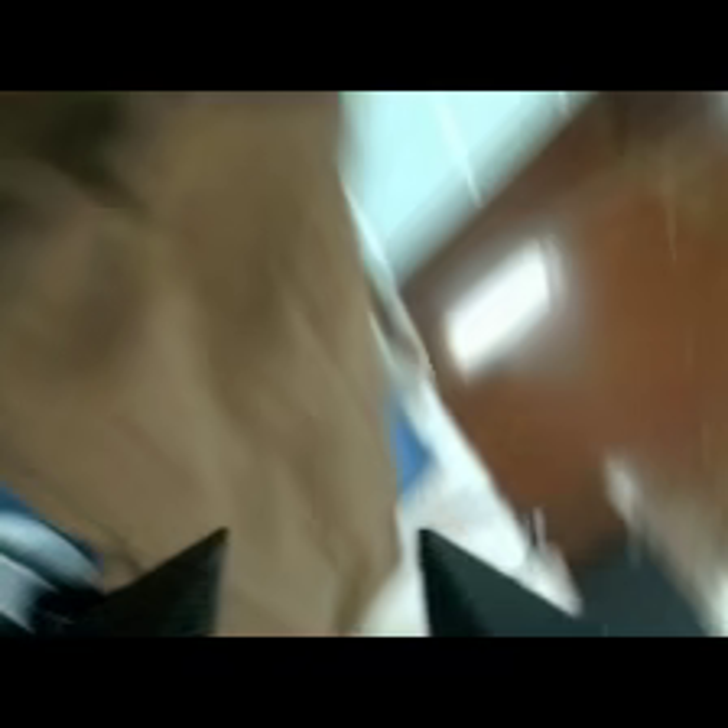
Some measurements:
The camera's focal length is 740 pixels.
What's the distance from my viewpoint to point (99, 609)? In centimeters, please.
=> About 14.2 cm from the camera.
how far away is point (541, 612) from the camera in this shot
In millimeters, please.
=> I'd say 142 mm.
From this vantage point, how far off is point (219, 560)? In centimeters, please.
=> Somewhere near 18.4 cm.
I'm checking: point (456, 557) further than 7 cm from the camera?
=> yes
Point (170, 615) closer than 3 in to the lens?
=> no
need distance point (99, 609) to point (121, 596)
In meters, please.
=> Best guess: 0.007 m.
